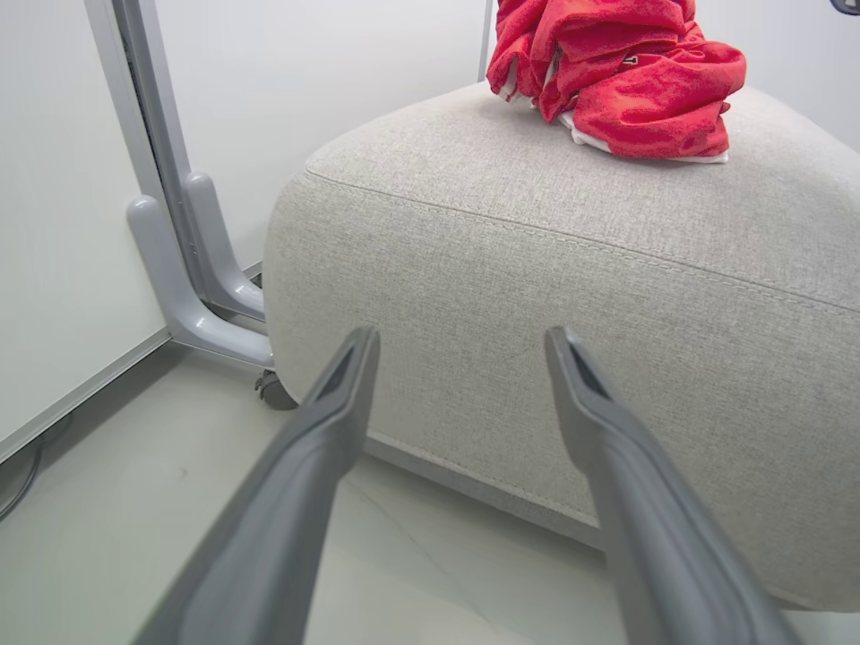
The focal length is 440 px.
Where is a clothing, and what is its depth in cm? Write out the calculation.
Location: (621, 80)
Opposite edges: (488, 65), (742, 85)
Size in pixels = sqrt((742 - 488)**2 + (85 - 65)**2) = 255 px
Physical size ~ 18.5 cm
Distance from the camera = focal length * physical size / size in pixels = 440 * 18.5 / 255 = 31.9 cm
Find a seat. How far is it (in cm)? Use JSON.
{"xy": [621, 314], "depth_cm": 25.2}
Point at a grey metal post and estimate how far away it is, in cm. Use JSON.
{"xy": [171, 223], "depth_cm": 51.1}
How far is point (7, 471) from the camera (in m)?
0.438
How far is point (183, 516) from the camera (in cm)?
43.0
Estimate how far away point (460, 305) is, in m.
0.283
